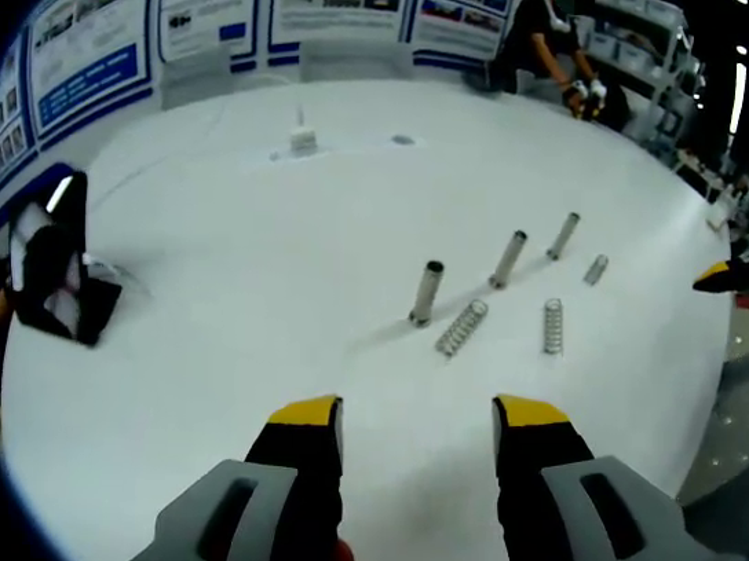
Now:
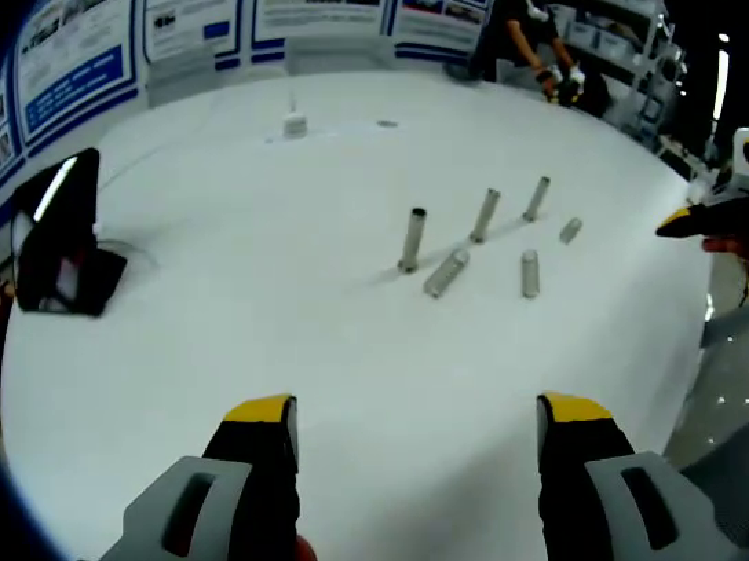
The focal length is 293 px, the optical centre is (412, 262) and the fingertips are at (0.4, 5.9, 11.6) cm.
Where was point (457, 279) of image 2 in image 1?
[474, 332]
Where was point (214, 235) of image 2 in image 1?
[209, 268]
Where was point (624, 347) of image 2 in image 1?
[646, 402]
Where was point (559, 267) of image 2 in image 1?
[584, 314]
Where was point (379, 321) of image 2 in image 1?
[386, 384]
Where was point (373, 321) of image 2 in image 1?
[380, 383]
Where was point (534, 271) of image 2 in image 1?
[558, 323]
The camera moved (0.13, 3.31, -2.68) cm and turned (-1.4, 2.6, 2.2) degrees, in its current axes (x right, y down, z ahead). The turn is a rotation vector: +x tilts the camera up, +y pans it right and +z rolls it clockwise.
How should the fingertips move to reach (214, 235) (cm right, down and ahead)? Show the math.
Same point in image 1: (209, 268)
Lens distortion: too large to triangulate
Depth by eye: about 23.2 cm
Right of the camera: about -18.9 cm
Down from the camera: about -2.6 cm
Offset = (right, down, depth) - fingertips = (-18.9, -2.6, 23.2) - (0.4, 5.9, 11.6) = (-19.3, -8.5, 11.6) cm
Between the fingers? no
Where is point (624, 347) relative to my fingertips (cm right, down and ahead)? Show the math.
Same point in image 1: (646, 402)
Lens distortion: too large to triangulate
Depth by eye: about 21.6 cm
Right of the camera: about 20.1 cm
Down from the camera: about 8.0 cm
Offset = (right, down, depth) - fingertips = (20.1, 8.0, 21.6) - (0.4, 5.9, 11.6) = (19.7, 2.1, 10.0) cm
Between the fingers? no
